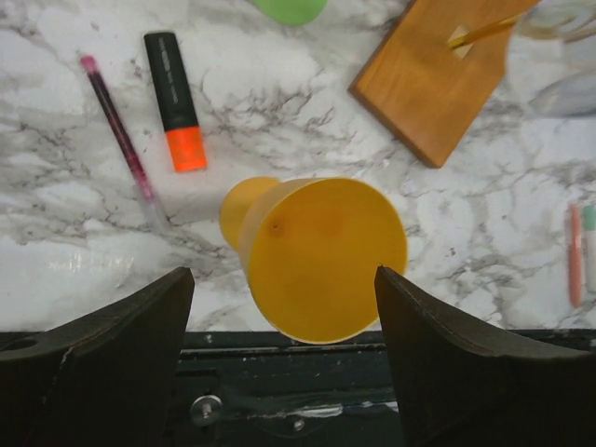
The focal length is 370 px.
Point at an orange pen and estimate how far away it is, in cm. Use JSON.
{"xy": [575, 223], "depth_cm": 45.9}
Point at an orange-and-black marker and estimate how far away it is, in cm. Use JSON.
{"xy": [172, 90], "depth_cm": 27.8}
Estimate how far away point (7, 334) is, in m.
0.282
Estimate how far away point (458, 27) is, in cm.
34.2
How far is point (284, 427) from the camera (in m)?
0.370
